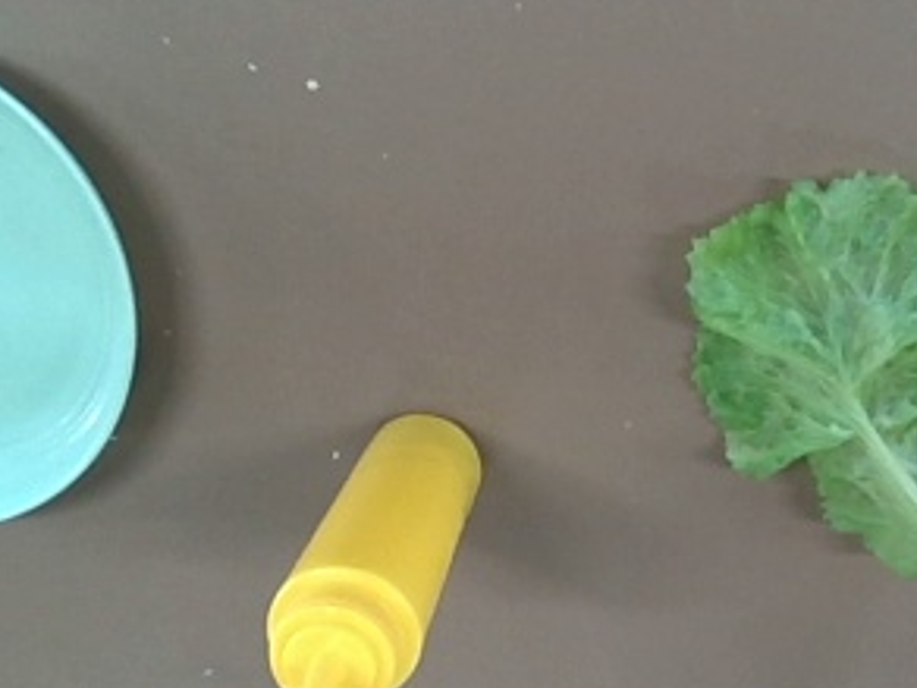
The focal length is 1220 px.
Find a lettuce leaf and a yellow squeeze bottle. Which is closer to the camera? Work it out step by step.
Lettuce leaf: pixel (843, 315), depth ≈ 44.8 cm
Yellow squeeze bottle: pixel (356, 607), depth ≈ 36.0 cm
Comparison: 36.0 < 44.8
Answer: yellow squeeze bottle
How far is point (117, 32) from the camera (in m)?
0.444
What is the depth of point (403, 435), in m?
0.472
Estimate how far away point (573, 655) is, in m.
0.528
